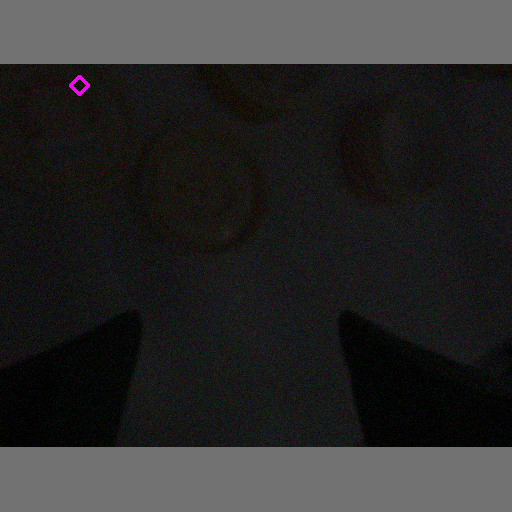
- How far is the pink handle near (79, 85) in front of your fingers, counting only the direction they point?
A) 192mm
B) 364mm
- A) 192mm
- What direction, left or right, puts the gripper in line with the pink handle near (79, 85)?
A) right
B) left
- B) left
